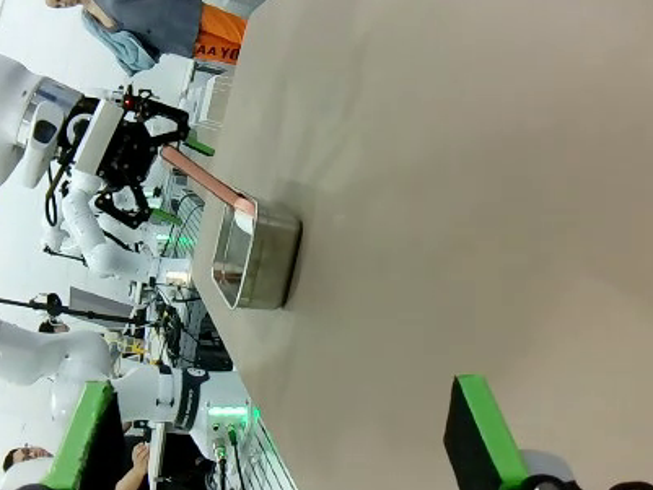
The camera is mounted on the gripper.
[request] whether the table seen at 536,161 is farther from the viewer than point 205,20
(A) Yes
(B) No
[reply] B
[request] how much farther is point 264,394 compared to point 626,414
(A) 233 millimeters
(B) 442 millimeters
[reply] B
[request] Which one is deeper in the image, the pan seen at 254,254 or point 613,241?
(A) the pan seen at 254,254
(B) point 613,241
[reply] A
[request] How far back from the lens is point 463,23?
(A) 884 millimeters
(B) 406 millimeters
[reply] B
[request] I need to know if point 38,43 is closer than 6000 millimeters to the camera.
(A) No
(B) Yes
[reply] B
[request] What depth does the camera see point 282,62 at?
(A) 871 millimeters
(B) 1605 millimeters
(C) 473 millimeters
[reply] A
